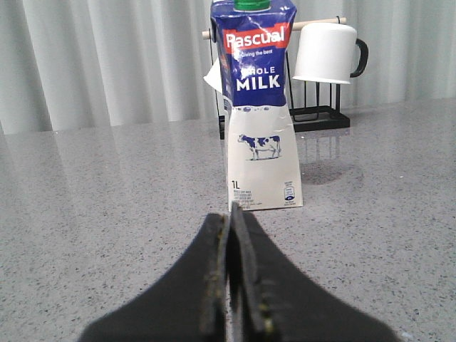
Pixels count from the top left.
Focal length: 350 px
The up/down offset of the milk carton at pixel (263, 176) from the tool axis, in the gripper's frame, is 0.064 metres down.
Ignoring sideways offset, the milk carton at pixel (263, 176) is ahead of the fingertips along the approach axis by 0.210 metres.
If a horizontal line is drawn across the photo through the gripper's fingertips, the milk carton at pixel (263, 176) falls above it.
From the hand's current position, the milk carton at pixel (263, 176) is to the right.
